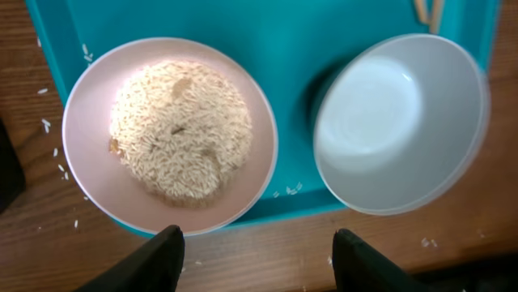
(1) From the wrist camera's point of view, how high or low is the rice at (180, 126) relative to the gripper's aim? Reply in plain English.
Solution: Target offset 3 mm up.
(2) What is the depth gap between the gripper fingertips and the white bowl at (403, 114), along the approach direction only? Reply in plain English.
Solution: Close to 139 mm.
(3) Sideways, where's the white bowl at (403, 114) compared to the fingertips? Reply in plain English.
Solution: 121 mm right to line up with the white bowl at (403, 114).
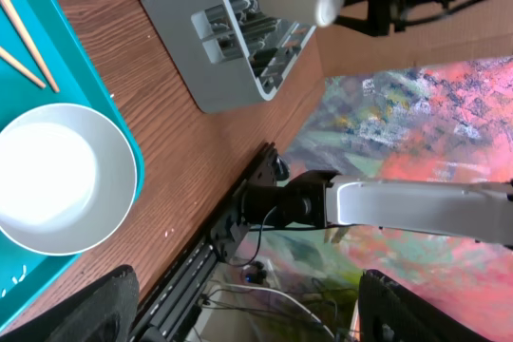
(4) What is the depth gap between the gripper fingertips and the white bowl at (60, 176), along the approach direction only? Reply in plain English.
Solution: Close to 178 mm.
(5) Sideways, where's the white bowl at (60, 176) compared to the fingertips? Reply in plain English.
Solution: 172 mm left to line up with the white bowl at (60, 176).
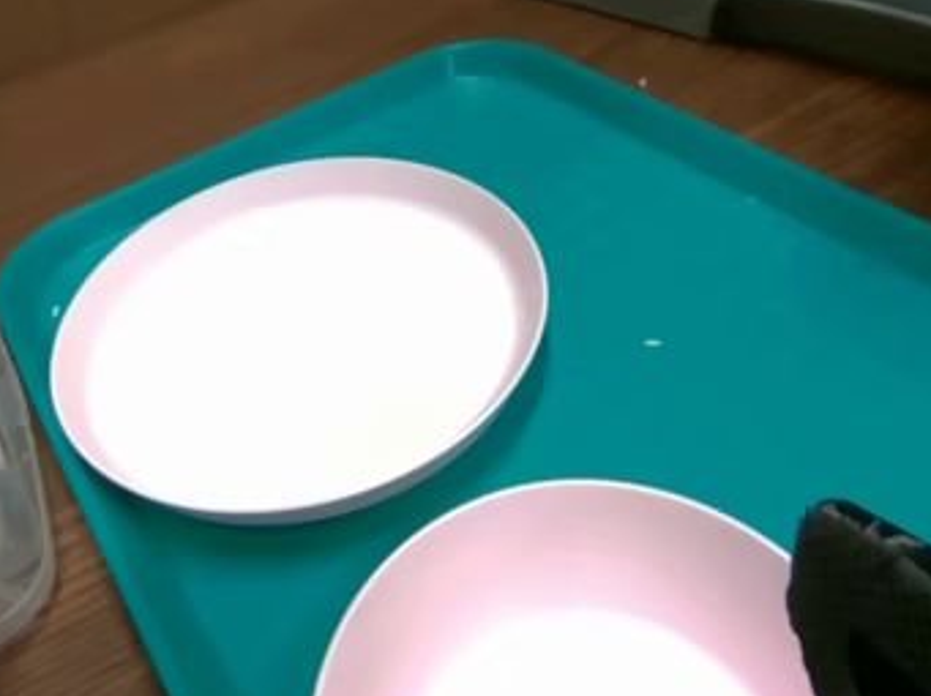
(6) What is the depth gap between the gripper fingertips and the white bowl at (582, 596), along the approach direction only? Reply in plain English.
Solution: Close to 91 mm.
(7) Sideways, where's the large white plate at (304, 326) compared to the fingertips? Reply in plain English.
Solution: 26 mm left to line up with the large white plate at (304, 326).
